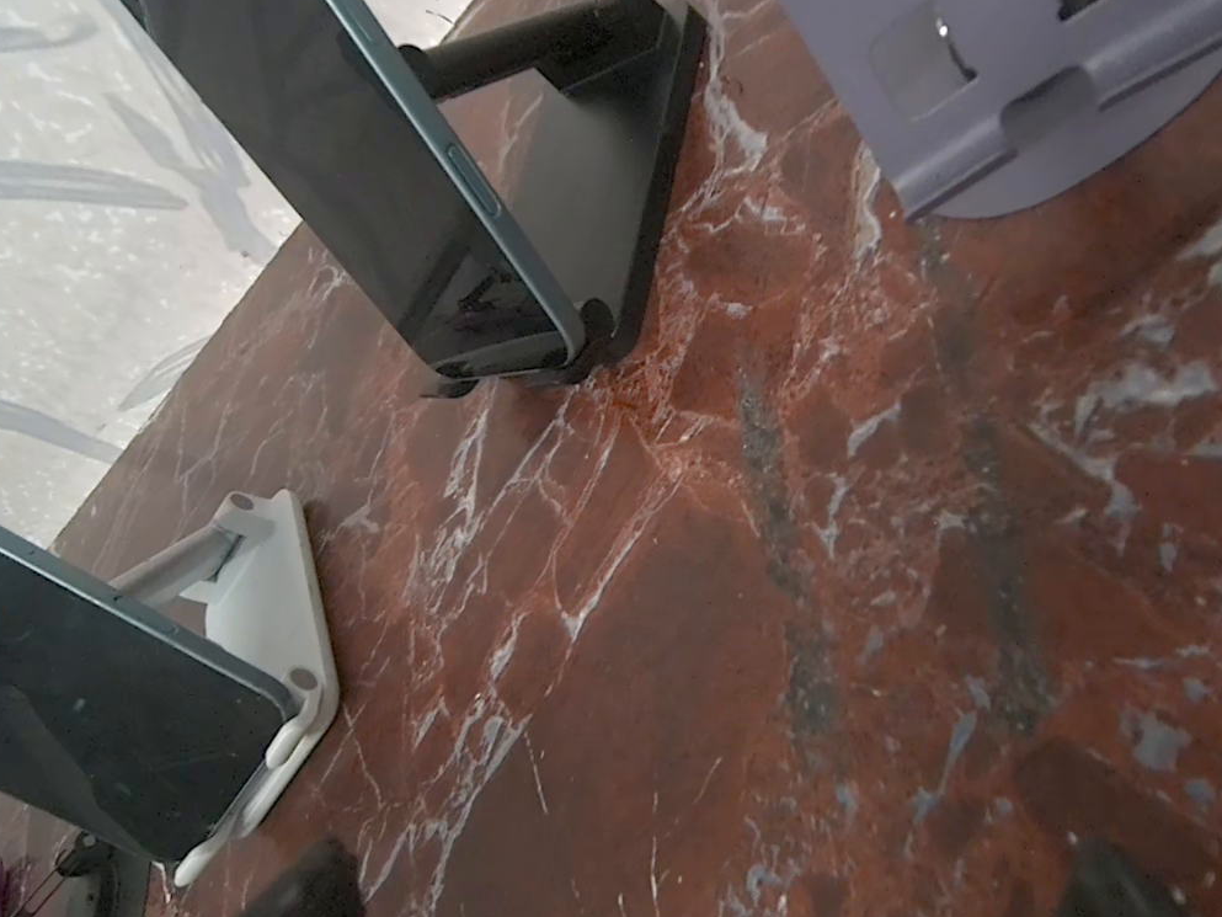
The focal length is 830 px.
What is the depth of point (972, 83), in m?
0.149
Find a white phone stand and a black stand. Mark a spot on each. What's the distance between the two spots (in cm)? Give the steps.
White phone stand: at (279, 606), depth ≈ 30.4 cm
Black stand: at (612, 172), depth ≈ 25.9 cm
Offset in the image plane ≈ 18.6 cm
Depth offset = 30.4 - 25.9 = 4.5 cm
Distance = √(offset in the image plane² + depth offset²) = √(18.6² + 4.5²) = 19.1 cm
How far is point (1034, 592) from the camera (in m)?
0.145
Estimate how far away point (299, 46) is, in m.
0.183
